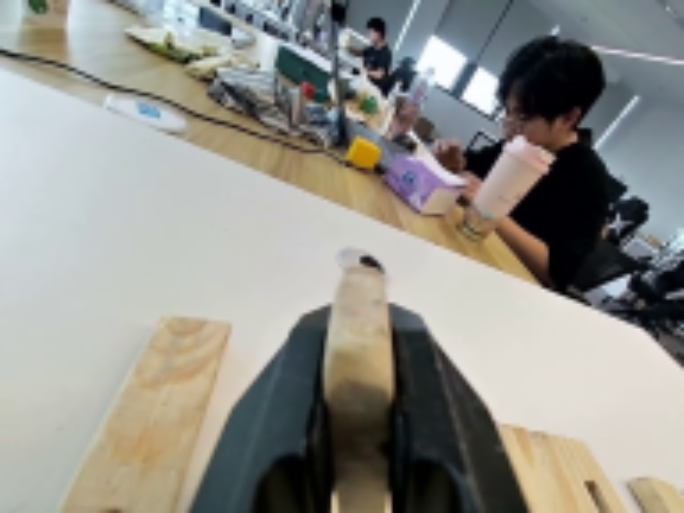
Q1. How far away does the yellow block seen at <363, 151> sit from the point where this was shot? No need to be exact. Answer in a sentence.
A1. In camera coordinates, the yellow block seen at <363, 151> has a depth of 0.65 metres.

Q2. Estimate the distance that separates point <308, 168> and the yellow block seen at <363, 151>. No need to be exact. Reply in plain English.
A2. Straight-line distance, point <308, 168> to the yellow block seen at <363, 151>: 0.16 metres.

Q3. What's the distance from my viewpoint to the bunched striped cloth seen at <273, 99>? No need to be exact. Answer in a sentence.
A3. The depth at the bunched striped cloth seen at <273, 99> is 0.61 metres.

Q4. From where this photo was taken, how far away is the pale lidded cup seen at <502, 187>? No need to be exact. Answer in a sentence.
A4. The range from the camera to the pale lidded cup seen at <502, 187> is 0.58 metres.

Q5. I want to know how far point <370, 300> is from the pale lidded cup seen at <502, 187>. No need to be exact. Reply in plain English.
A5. Straight-line distance, point <370, 300> to the pale lidded cup seen at <502, 187>: 0.60 metres.

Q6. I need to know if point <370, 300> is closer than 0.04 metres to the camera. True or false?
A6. False

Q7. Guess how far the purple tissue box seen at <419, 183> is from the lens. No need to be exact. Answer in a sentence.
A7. From the lens, the purple tissue box seen at <419, 183> is about 0.62 metres away.

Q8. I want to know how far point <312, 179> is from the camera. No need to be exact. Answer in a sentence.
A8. Point <312, 179> lies at roughly 0.52 metres from the camera.

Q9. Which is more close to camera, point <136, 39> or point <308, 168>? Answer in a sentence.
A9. Of point <136, 39> and point <308, 168>, nearest the camera position is point <308, 168>.

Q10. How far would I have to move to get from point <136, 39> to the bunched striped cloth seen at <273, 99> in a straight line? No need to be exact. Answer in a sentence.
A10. The segment joining point <136, 39> and the bunched striped cloth seen at <273, 99> has a length of 0.30 metres.

